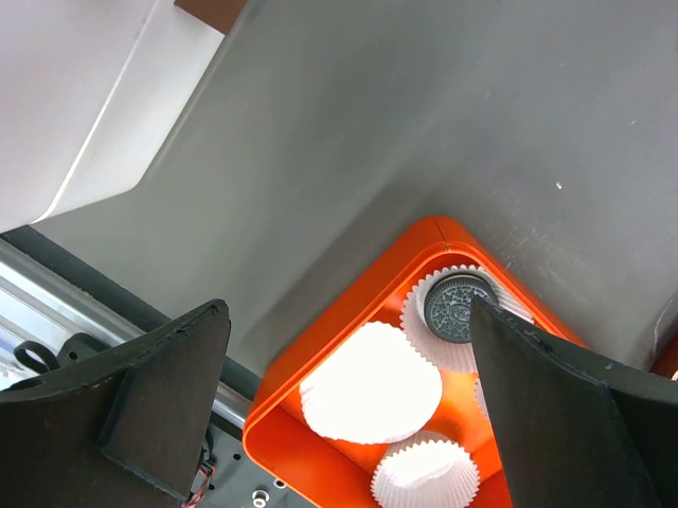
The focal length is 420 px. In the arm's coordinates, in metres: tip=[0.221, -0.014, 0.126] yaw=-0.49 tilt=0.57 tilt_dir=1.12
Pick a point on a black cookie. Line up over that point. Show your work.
Black cookie: pixel (456, 309)
Spot straight below the gripper: (354, 230)
Error right in the picture: about 0.063 m
Error up in the picture: about -0.047 m
Picture right, in the arm's axes = (cos(yaw), sin(yaw)) = (cos(-0.49), sin(-0.49)) = (0.882, -0.471)
Picture up, in the arm's axes = (-sin(yaw), cos(yaw)) = (0.471, 0.882)
Move = error right * picture right + error up * picture up = 0.063 * (0.882, -0.471) + (-0.047) * (0.471, 0.882) = (0.033, -0.071) m
New position = tip + move = (0.221, -0.014) + (0.033, -0.071) = (0.254, -0.085) m
Length of the move = sqrt(0.033^2 + (-0.071)^2) = 0.078 m
Lined up before moving (within 0.02 m)? 0.078 >= 0.02, so no
